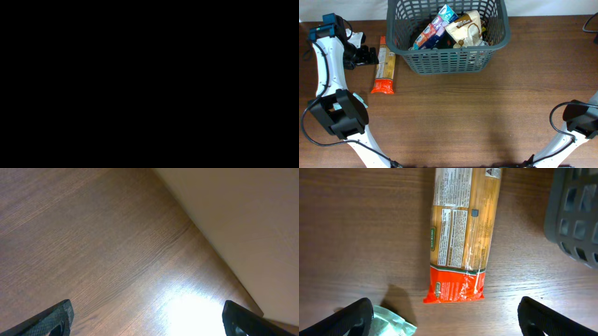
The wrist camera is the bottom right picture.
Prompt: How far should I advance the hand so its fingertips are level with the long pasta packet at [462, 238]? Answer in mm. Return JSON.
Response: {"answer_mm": 110}

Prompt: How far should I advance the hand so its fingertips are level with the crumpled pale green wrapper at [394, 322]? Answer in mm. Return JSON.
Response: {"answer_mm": 87}

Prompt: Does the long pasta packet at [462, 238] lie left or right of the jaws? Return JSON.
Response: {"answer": "right"}

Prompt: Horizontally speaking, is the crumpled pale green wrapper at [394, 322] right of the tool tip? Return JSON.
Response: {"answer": false}

